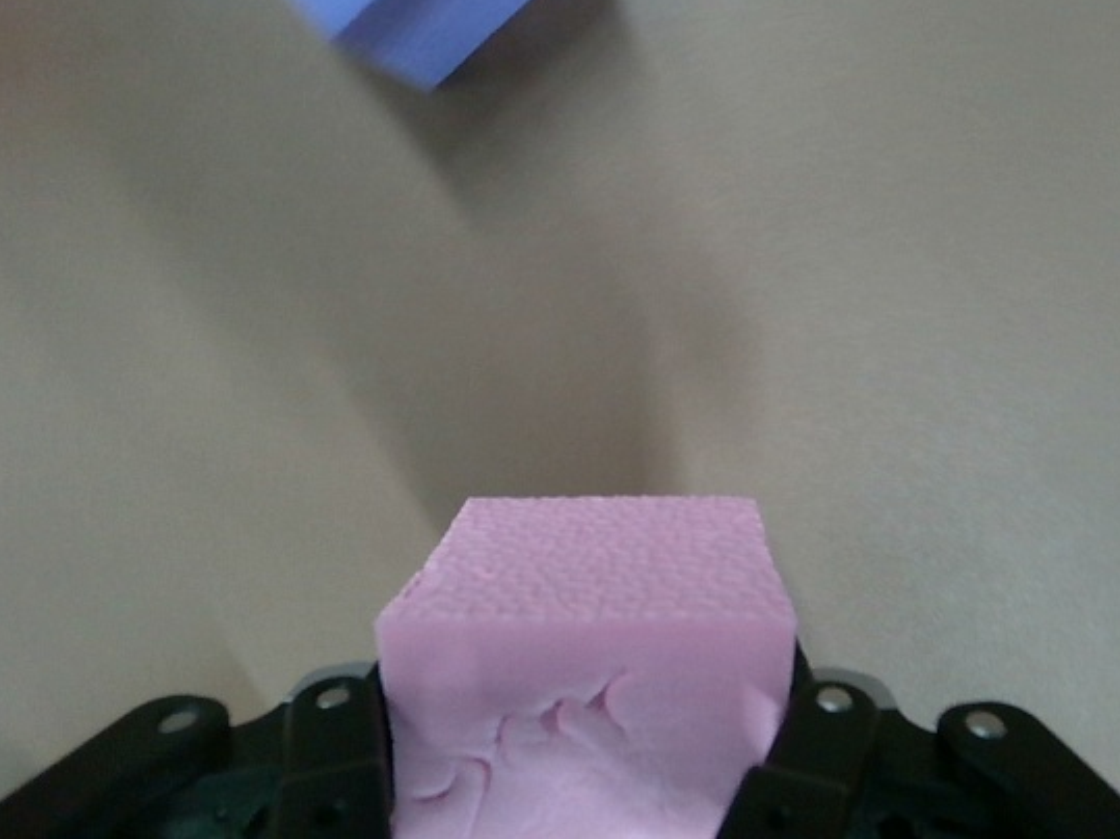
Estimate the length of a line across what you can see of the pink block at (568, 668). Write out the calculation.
Physical size: about 5.7 cm
Edge pixels: (381, 668), (790, 668)
Apparent size = 790 - 381 = 409 px
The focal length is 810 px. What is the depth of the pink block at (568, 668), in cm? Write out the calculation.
Distance from the camera = focal length * physical size / apparent size = 810 * 5.7 / 409 = 11.3 cm
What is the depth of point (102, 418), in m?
0.236
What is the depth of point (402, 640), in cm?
11.1
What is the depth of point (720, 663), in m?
0.111
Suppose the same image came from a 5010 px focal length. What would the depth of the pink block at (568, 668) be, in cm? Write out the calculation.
Distance from the camera = focal length * physical size / apparent size = 5010 * 5.7 / 409 = 69.8 cm
